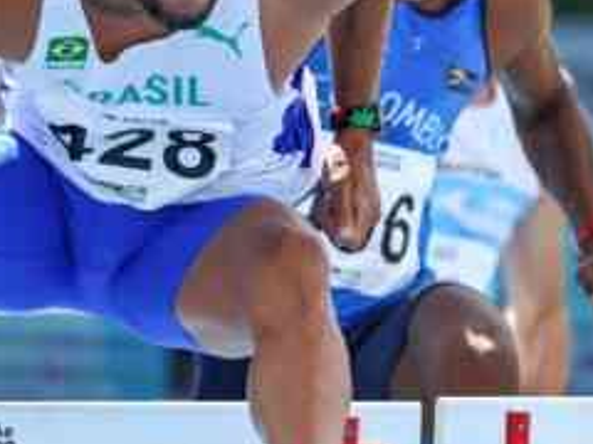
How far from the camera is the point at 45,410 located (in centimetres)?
884

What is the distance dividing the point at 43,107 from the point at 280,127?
0.37 m

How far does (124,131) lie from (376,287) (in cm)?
169

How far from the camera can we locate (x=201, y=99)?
9655mm

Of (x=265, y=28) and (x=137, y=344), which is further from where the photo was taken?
(x=137, y=344)

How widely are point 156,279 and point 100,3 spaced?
51cm

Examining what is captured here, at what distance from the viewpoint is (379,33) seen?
10.3 metres

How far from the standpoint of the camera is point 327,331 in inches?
365

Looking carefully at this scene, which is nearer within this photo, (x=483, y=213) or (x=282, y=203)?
(x=282, y=203)

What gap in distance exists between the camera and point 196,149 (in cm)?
978

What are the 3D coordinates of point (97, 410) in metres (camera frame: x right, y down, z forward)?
(-0.25, 0.24, 8.80)

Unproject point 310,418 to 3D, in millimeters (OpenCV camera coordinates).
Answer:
(18, 253, 8954)

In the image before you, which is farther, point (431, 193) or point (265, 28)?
point (431, 193)

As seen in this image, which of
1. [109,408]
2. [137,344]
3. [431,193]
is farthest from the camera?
[137,344]

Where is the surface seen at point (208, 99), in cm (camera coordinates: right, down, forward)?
(-12, -17, 966)

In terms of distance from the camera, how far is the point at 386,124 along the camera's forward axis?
11.4m

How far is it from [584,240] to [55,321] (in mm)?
5780

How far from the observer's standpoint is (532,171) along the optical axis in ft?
41.9

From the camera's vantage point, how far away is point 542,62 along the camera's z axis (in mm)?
11909

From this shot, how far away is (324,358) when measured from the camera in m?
9.15

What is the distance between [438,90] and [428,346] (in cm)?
63

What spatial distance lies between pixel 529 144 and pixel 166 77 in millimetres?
2595

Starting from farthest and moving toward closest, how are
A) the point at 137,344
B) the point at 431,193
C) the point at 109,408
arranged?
the point at 137,344 > the point at 431,193 > the point at 109,408
